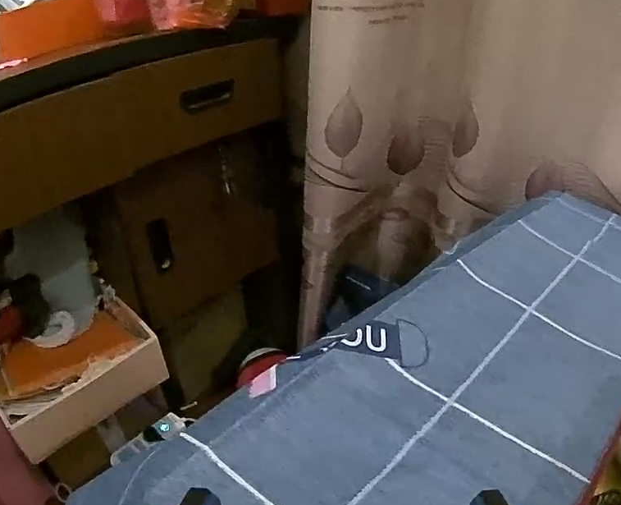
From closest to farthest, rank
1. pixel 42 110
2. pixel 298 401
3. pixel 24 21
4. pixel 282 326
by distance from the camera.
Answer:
1. pixel 298 401
2. pixel 42 110
3. pixel 24 21
4. pixel 282 326

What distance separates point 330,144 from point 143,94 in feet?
0.831

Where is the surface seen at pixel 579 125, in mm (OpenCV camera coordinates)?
(317, -169, 537)

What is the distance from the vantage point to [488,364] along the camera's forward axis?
312mm

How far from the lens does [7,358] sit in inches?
28.04

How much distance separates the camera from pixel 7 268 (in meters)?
0.757

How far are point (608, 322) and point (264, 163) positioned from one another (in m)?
0.616

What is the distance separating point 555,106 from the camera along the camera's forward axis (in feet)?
1.783

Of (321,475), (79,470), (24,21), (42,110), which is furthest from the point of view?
(79,470)

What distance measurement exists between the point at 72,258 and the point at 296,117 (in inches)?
17.95

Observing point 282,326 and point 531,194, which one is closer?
point 531,194

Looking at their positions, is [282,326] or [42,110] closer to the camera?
[42,110]

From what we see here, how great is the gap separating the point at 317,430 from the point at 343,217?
48.6cm

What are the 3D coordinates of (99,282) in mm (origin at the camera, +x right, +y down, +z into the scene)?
(-390, 41, 878)

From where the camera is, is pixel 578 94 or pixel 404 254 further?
pixel 404 254

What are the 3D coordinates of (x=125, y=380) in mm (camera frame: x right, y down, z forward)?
(-295, 191, 741)

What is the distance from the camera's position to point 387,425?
0.875 ft

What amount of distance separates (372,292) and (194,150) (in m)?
0.352

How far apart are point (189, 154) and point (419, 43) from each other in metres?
0.364

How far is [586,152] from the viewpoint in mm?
547

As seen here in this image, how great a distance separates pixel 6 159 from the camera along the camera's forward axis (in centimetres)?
49.9

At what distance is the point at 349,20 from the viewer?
0.558 metres

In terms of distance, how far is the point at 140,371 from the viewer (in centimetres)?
75.7
